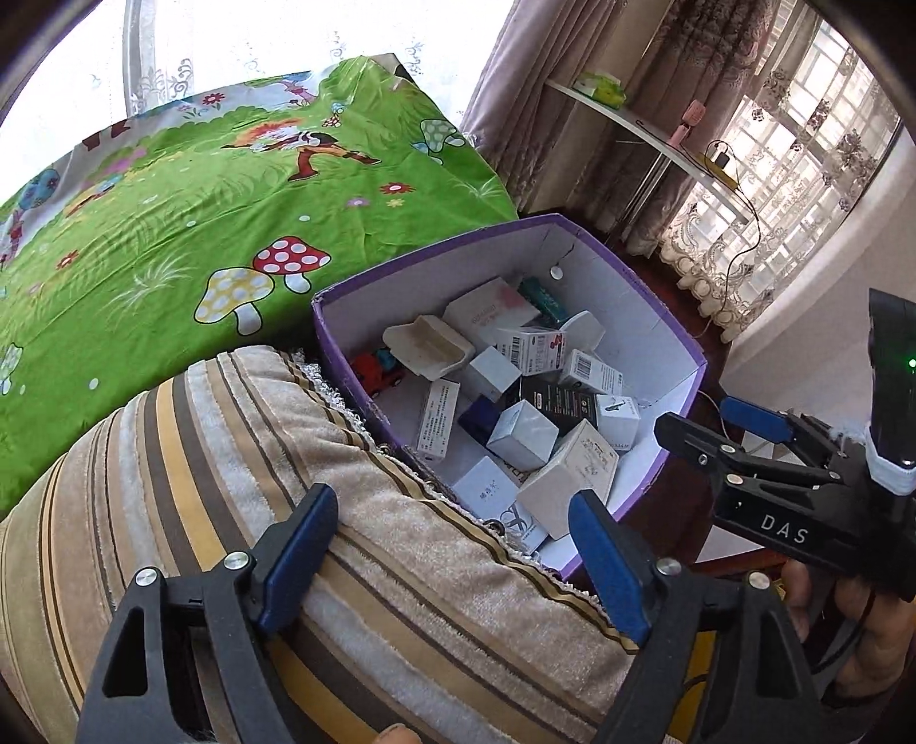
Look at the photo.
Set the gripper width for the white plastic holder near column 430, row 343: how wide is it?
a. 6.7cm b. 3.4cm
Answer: a
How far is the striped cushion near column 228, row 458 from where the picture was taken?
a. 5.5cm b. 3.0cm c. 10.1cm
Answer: c
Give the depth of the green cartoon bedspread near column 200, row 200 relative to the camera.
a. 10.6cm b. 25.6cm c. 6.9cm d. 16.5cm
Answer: b
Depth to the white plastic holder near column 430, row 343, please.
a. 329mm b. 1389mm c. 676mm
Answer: a
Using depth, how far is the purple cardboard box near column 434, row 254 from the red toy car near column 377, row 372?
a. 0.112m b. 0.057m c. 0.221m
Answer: a
